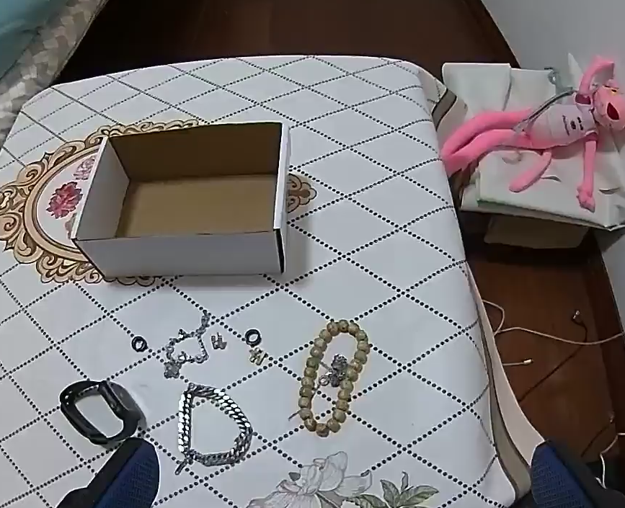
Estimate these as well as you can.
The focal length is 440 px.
Depth of the spot at pixel (445,331) from the viewer (inches)?
14.8 inches

In three-dimensional space, how far apart are the spot at pixel (485,429) and the spot at pixel (445,331) (inches)?
3.7 inches

quick q: the spot at pixel (57,122) farther from cam than the spot at pixel (54,50)? Yes or no?
no

camera to the spot at pixel (485,429) distance pls
I need it in inches.
13.5 inches

The spot at pixel (375,373) vs the spot at pixel (389,241): is the first one farther from the camera? Yes or no?
no

How far does the spot at pixel (171,244) lie from the point of view of this shot (inches)?
14.0 inches

